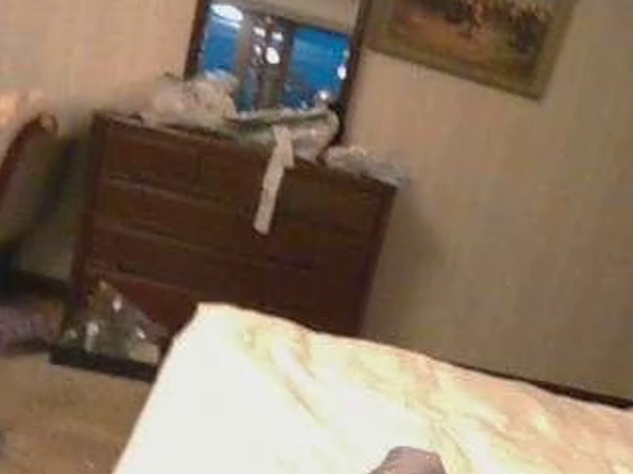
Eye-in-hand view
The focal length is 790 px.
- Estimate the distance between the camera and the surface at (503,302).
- approx. 3.78 metres
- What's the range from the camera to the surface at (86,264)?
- approx. 3.16 metres
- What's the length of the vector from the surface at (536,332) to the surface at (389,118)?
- approx. 1.28 metres
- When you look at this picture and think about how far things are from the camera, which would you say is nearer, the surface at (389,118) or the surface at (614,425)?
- the surface at (614,425)
